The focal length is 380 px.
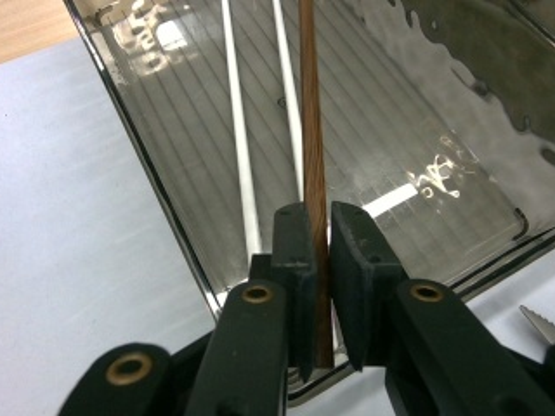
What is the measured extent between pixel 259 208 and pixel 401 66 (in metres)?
0.12

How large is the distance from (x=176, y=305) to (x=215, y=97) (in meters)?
0.12

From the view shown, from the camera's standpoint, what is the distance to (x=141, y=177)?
0.20 metres

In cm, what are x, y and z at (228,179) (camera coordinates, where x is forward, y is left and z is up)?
(19.9, 2.6, 1.5)

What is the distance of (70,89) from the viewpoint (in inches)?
8.99

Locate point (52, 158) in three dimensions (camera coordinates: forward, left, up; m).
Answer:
(0.210, 0.124, 0.027)

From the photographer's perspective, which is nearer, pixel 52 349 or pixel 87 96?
pixel 52 349

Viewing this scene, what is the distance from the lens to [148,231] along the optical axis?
19.3cm

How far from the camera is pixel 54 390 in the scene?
0.539 ft

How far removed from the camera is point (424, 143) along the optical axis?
0.20m

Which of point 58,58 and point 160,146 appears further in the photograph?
point 58,58

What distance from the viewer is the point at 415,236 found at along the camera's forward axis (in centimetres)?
18.5

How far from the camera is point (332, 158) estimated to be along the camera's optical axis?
20.2 centimetres

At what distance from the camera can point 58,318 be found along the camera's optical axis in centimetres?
17.7

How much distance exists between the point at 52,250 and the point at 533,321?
0.23 meters

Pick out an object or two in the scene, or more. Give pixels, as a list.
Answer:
- brown chopstick (313,137)

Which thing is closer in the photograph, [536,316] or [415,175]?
[536,316]

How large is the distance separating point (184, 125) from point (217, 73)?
40 mm
